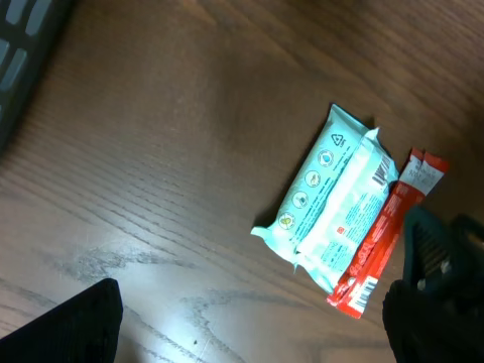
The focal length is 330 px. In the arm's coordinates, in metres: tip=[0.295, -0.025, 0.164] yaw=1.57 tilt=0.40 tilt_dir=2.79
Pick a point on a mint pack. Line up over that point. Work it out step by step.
Mint pack: at (333, 202)
Spot straight below the gripper: (217, 205)
Error right in the picture ≈ 0.087 m
Error up in the picture ≈ 0.005 m
Picture right, in the arm's axes = (cos(yaw), sin(yaw)) = (cos(1.57), sin(1.57)) = (0.001, 1.000)
Picture up, in the arm's axes = (-sin(yaw), cos(yaw)) = (-1.000, 0.001)
Move = error right × picture right + error up × picture up = 0.087 × (0.001, 1.000) + 0.005 × (-1.000, 0.001) = (-0.005, 0.087) m
New position = tip + move = (0.295, -0.025) + (-0.005, 0.087) = (0.290, 0.062) m
Distance to move = √((-0.005)² + 0.087²) = 0.087 m
Lined up before the move (within 0.02 m)? 0.087 ≥ 0.02, so no
